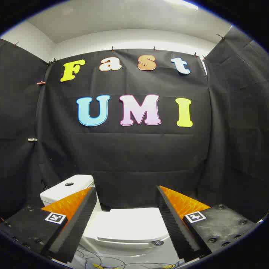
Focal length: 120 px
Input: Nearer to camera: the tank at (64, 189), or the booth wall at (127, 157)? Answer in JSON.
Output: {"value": "tank"}
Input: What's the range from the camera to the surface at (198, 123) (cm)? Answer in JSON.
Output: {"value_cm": 105.5}
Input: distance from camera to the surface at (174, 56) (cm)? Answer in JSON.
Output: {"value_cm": 120.0}
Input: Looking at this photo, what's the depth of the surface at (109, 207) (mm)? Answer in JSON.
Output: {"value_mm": 941}
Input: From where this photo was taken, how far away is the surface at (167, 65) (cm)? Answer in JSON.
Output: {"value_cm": 116.1}
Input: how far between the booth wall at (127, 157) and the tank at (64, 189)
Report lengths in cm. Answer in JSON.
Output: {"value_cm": 62.8}
